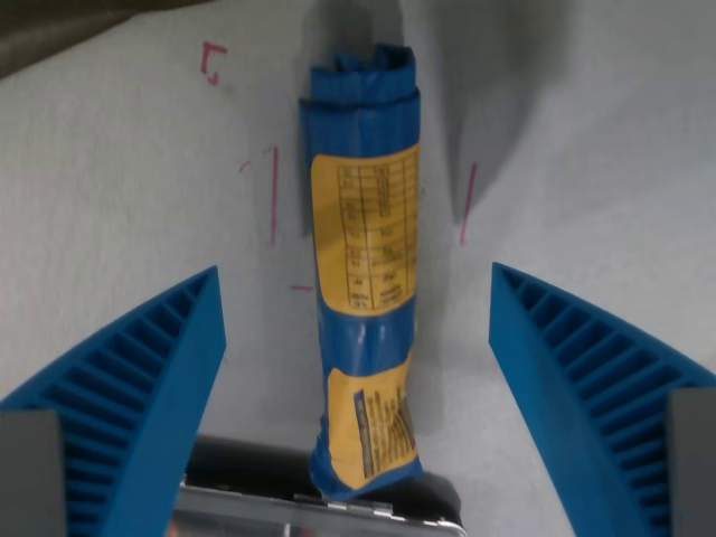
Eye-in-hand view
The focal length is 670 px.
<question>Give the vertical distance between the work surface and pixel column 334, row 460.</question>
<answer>2.8 centimetres</answer>
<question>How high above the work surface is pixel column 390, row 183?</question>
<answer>3.6 centimetres</answer>
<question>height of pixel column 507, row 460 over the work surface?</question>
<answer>0.0 centimetres</answer>
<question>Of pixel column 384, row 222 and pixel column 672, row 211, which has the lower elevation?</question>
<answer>pixel column 672, row 211</answer>
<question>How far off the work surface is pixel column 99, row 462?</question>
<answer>13.7 centimetres</answer>
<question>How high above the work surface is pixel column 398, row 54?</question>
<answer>2.1 centimetres</answer>
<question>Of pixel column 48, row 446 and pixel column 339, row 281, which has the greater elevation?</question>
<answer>pixel column 48, row 446</answer>
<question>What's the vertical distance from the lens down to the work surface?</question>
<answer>21.5 centimetres</answer>
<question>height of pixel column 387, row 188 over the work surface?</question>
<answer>3.6 centimetres</answer>
